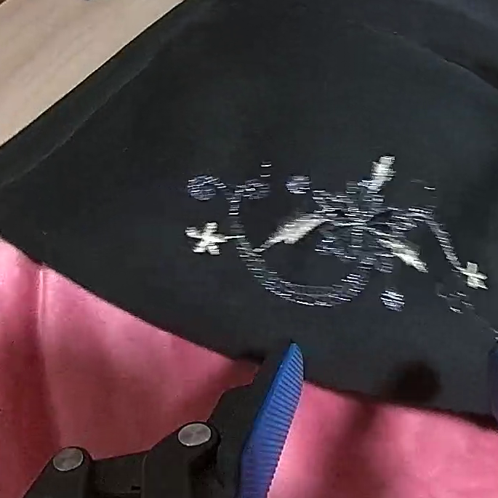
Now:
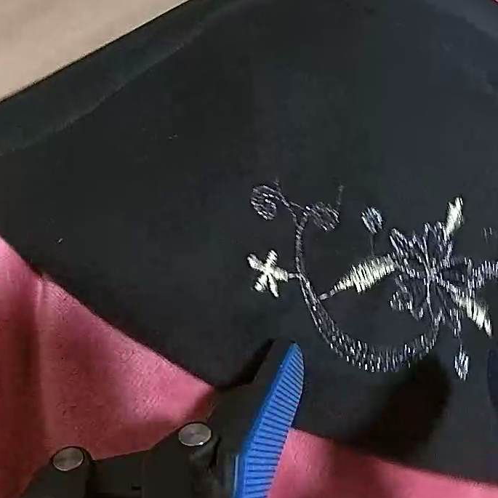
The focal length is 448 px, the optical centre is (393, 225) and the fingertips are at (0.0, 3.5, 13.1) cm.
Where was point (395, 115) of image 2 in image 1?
[321, 88]
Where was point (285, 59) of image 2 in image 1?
[218, 59]
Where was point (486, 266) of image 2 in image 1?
[415, 211]
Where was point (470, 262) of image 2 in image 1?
[397, 210]
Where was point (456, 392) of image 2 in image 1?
[390, 323]
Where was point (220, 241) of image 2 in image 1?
[165, 221]
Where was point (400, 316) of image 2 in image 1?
[329, 260]
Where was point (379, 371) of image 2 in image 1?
[309, 305]
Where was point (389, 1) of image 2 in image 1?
out of view
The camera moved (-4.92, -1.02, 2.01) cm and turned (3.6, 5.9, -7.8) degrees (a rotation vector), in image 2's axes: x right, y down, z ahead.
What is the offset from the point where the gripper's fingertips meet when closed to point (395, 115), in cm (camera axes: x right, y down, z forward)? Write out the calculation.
In image 1: (321, 88)
Lens distortion: small
Corrected for the turn = (321, 88) rotated by (-3.6, -5.9, 7.8) degrees = (292, 104)
Shift in x = 292 - 395 = -103 px
Pixels from centre = 292 - 393 = -101 px
Depth = (focal length * move right - pixels from centre * move ahead) / shift = (448 * (-4.92) - (-101) * 2.01) / (-103) = (-2204.16 - (-203.01)) / (-103) = -2001.15 / (-103) = 19.4 cm
Right of the camera = (x - centre x) * depth / focal length = (395 - 393) * 19.4 / 448 = 0.1 cm
Down from the camera = (y - centre y) * depth / focal length = (115 - 225) * 19.4 / 448 = -4.8 cm
From the fingertips = (right, down, depth) - fingertips = (0.1, -4.8, 19.4) - (0.0, 3.5, 13.1) = (0.1, -8.3, 6.3) cm
Is that point where the fingertips would close? no
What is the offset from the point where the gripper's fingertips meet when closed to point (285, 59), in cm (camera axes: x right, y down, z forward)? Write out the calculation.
In image 1: (218, 59)
Lens distortion: too large to triangulate
Estimated depth: about 17.4 cm
Right of the camera: about -4.5 cm
Down from the camera: about -7.0 cm
From the fingertips = (right, down, depth) - fingertips = (-4.5, -7.0, 17.4) - (0.0, 3.5, 13.1) = (-4.5, -10.5, 4.3) cm
Is that point where the fingertips would close? no
